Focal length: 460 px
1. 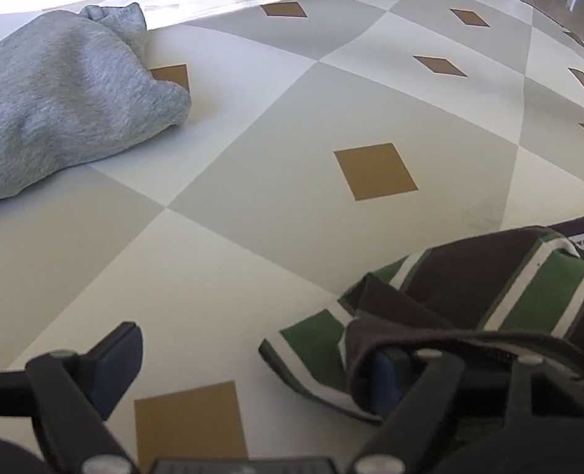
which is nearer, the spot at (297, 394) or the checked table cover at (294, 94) The spot at (297, 394).
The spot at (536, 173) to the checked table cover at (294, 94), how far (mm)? Approximately 186 millimeters.
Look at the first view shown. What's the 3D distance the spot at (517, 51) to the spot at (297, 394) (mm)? Approximately 492 millimeters.
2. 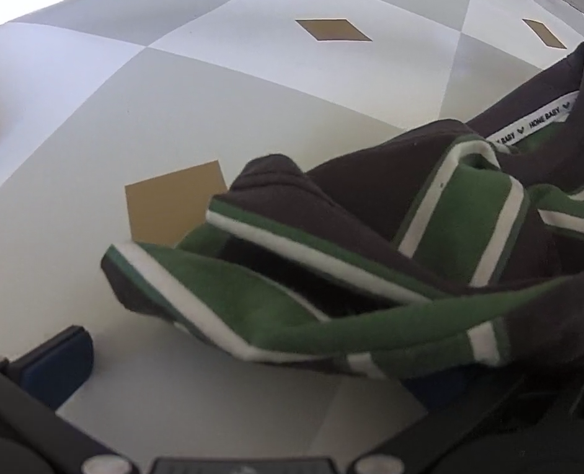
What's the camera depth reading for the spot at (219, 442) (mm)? Approximately 135 millimeters.
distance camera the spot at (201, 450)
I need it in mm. Approximately 133 millimeters.
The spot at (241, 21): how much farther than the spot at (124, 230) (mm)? Approximately 111 millimeters.
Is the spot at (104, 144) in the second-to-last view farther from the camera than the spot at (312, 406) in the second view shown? Yes.
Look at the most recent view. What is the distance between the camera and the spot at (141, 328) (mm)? Approximately 154 millimeters.
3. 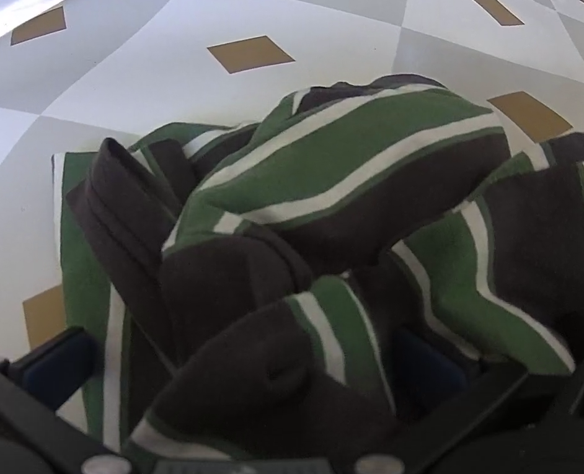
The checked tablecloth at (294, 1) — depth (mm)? Approximately 315 millimeters.
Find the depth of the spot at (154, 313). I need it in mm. Approximately 134 millimeters.
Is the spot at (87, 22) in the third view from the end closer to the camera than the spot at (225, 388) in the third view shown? No.
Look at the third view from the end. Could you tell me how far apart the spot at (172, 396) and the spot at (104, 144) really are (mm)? Approximately 143 millimeters.
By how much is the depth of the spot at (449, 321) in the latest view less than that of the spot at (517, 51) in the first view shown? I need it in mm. 363 millimeters.
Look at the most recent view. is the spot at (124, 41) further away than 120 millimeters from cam Yes.
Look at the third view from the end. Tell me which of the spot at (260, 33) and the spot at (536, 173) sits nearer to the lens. The spot at (536, 173).
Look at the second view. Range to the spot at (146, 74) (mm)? Approximately 235 millimeters.
